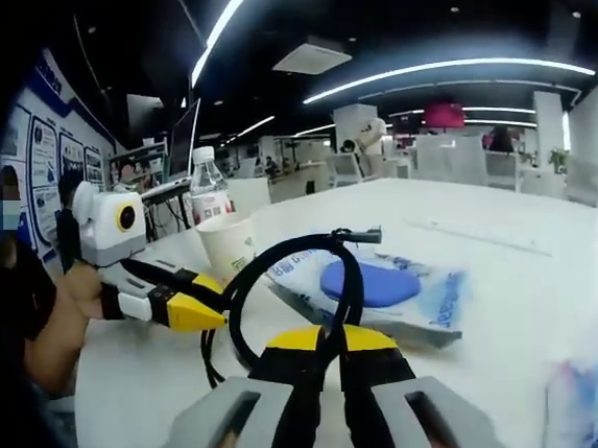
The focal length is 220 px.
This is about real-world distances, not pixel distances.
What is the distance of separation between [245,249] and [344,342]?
0.557 ft

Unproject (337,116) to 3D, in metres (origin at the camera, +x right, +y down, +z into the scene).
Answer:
(0.850, -2.568, 4.789)

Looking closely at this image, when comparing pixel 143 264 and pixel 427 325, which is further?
pixel 143 264

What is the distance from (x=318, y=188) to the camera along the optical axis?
4.956m

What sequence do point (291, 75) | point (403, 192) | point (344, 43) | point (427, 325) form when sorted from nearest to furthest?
point (427, 325)
point (403, 192)
point (344, 43)
point (291, 75)

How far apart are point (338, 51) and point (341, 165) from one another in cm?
186.4

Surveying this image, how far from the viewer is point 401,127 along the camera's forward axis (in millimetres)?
3301

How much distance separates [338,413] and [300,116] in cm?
580.7

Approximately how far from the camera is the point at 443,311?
13.3cm

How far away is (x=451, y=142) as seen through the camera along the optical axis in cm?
109.3

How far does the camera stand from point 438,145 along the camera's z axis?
1129 millimetres

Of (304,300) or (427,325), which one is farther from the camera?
(304,300)

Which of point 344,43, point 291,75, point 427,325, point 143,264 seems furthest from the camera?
point 291,75

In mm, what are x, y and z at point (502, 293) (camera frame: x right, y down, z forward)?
(208, 74, 149)

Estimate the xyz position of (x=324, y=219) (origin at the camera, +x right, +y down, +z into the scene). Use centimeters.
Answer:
(5.6, -0.9, 49.5)

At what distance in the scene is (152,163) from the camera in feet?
13.231

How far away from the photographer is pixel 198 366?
0.147 m

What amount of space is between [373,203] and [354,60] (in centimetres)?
376.9

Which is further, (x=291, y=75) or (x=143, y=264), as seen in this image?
(x=291, y=75)

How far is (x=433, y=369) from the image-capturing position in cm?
10.9

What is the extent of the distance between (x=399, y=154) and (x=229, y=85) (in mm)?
3618

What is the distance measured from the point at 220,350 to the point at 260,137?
19.087ft

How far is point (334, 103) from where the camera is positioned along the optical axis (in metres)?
4.785
